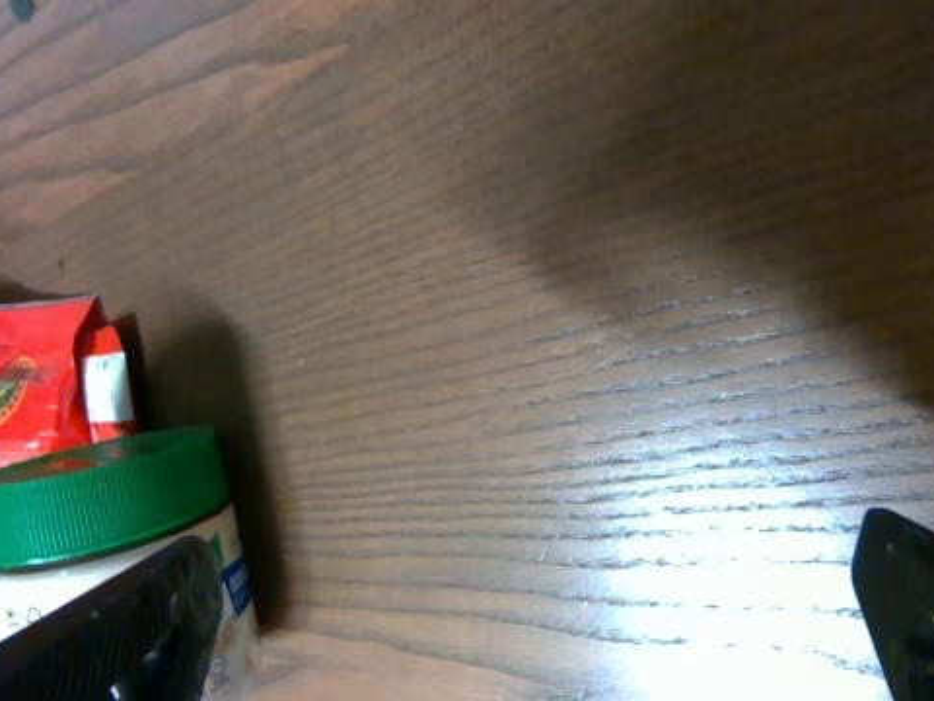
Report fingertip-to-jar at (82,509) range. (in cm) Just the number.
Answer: 13.7
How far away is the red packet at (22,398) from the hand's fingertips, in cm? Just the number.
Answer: 22.8
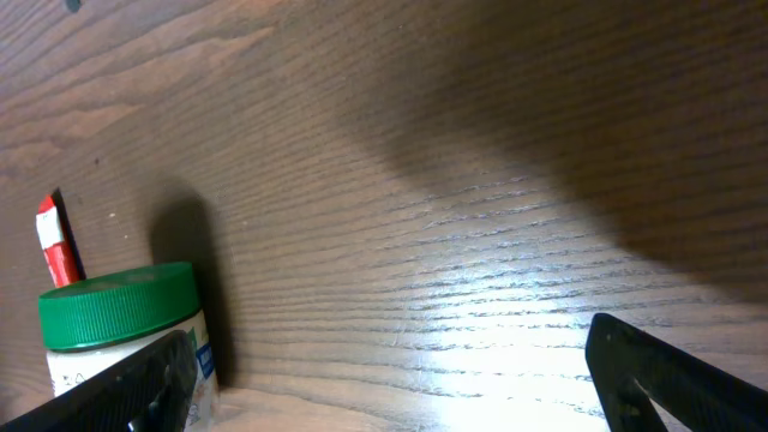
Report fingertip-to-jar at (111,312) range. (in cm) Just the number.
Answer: 13.8
